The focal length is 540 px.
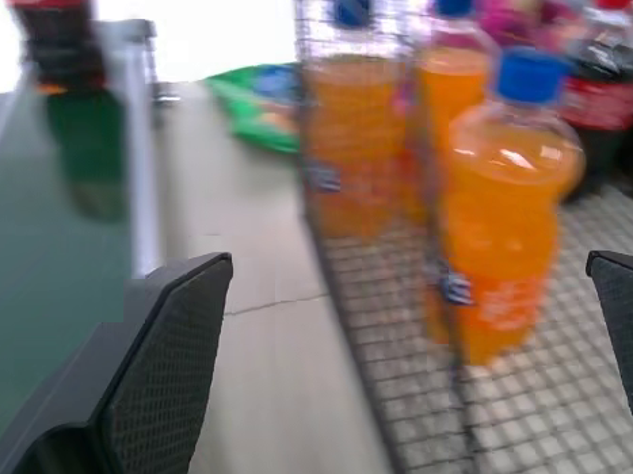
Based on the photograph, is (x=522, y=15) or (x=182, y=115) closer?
(x=522, y=15)

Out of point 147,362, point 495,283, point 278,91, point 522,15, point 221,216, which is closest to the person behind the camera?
point 147,362

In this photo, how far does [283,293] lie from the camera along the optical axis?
13.13 inches

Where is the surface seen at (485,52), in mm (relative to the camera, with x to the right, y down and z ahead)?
(98, -107, 298)

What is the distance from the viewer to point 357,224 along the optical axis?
14.25 inches

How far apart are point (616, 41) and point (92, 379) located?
1.203ft

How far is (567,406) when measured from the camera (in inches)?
10.33

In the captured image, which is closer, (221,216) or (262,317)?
(262,317)

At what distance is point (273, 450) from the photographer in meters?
0.252

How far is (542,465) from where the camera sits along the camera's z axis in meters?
0.239

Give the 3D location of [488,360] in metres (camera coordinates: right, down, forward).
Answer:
(0.094, 0.068, 0.287)

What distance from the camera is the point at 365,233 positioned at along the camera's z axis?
1.211ft

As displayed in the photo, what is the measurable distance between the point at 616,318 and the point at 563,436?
0.189 m

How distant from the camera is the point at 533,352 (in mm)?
291

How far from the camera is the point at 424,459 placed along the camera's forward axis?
0.806ft

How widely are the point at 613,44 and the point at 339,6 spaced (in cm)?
18.1

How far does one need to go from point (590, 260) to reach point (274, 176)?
0.355 metres

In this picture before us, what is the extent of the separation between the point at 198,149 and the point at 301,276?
0.195 meters

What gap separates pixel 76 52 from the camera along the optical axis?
0.416m

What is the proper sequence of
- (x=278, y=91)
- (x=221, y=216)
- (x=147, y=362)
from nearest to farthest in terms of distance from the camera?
(x=147, y=362) → (x=221, y=216) → (x=278, y=91)

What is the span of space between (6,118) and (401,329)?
1.014 ft

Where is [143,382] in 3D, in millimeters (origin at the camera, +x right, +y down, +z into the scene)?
(-21, 18, 69)

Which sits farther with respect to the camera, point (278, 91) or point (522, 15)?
point (278, 91)
